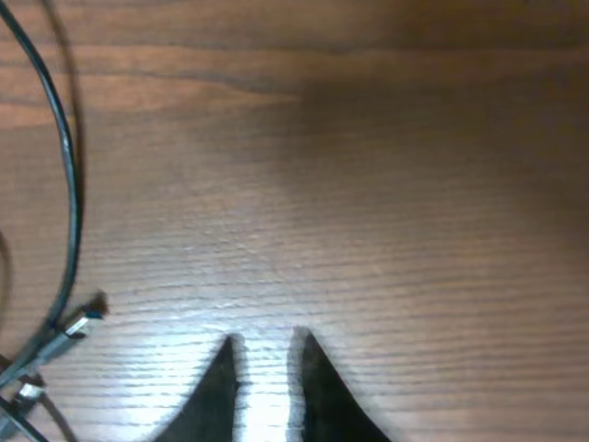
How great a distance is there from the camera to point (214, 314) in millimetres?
197

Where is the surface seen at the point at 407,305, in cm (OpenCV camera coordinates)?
(5.1, 3.9, 19.9)

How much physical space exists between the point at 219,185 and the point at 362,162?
0.067 m

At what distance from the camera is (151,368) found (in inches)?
7.73

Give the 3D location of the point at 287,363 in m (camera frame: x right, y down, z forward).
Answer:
(-0.004, 0.066, 0.198)

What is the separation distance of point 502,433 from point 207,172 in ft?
0.594

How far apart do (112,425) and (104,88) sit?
0.532 feet

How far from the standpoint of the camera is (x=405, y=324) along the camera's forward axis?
0.199 metres

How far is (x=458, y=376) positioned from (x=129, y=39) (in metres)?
0.218

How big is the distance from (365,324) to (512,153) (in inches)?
4.00

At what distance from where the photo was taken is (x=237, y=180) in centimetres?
19.5

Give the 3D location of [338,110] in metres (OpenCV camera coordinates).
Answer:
(0.019, -0.051, 0.196)

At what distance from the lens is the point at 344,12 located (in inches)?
7.66

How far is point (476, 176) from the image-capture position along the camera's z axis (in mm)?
198

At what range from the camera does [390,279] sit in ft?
0.650

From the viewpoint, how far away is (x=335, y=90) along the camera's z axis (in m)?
0.195

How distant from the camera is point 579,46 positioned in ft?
0.648

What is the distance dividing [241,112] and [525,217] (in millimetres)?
137
